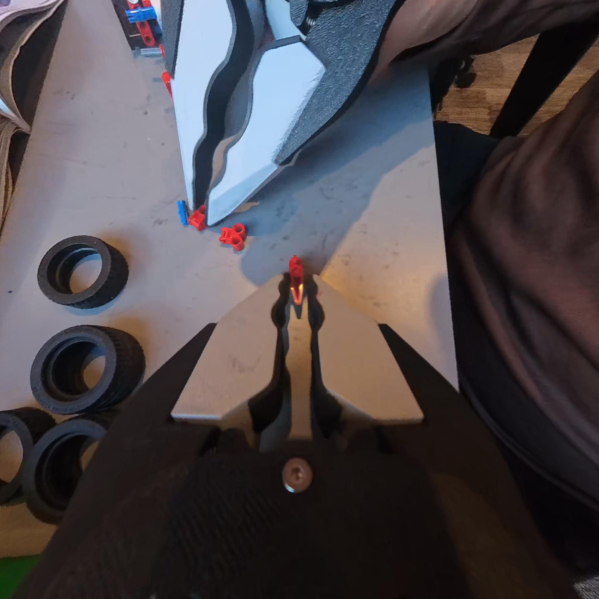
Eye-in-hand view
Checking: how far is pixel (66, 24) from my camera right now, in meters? 0.210m
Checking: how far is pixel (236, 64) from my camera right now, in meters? 0.112m
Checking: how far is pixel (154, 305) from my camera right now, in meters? 0.153m
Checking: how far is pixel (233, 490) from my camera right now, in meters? 0.048m
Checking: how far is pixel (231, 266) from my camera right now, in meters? 0.159m
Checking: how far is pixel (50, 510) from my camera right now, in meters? 0.108m
